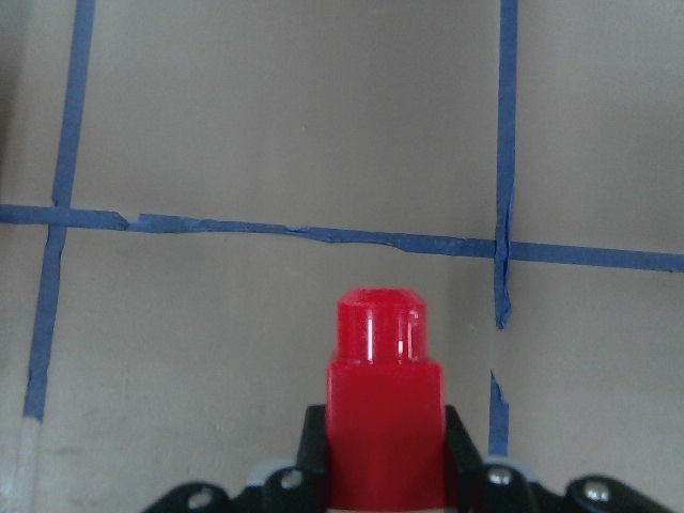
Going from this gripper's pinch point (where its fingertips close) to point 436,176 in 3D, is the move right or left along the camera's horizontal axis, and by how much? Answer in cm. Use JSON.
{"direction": "right", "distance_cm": 3.9}

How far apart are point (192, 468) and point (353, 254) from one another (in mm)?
137

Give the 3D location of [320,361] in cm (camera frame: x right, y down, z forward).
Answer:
(-1.3, 5.5, 26.0)

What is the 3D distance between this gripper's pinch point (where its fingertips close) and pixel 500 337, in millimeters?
127

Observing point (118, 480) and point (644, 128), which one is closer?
point (118, 480)

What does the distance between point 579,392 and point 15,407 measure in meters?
0.293

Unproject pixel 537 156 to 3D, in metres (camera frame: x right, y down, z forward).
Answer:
(0.107, -0.055, 0.275)

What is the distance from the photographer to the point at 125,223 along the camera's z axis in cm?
26.2

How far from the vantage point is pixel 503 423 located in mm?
260

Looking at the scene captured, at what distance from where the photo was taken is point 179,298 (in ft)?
0.853

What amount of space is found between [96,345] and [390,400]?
0.186m

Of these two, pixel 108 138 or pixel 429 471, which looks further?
pixel 108 138

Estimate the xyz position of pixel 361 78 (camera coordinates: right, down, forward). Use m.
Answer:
(0.010, -0.099, 0.275)

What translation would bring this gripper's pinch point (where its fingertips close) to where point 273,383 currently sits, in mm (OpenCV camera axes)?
(-49, 8, 98)

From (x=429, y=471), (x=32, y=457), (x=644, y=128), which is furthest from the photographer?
(x=644, y=128)

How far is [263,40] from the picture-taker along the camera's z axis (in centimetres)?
27.5

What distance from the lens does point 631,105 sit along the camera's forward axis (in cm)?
28.0

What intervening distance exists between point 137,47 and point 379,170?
149mm

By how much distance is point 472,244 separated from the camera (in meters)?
0.269

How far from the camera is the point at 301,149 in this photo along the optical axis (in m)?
0.270

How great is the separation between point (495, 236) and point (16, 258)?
0.832 ft

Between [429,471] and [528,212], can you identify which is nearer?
[429,471]

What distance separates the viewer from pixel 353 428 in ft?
0.445

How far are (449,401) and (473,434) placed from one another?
0.83 inches

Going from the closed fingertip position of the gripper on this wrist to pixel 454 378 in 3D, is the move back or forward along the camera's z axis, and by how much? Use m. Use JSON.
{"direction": "forward", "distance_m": 0.101}

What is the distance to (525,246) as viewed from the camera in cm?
27.0

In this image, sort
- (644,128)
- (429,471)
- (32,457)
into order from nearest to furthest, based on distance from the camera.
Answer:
(429,471)
(32,457)
(644,128)
